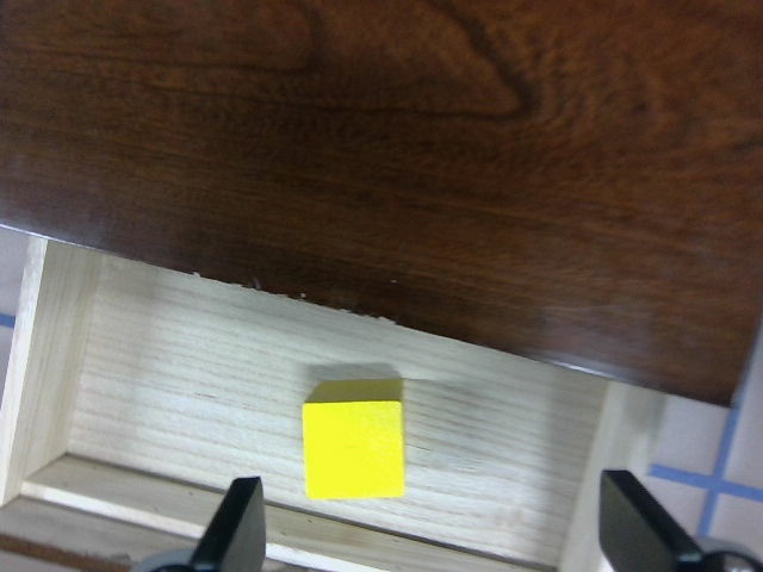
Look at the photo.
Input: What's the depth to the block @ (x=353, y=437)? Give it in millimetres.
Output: Roughly 272 mm from the viewpoint.
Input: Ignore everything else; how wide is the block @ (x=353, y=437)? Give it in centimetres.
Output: Best guess: 4.9 cm.
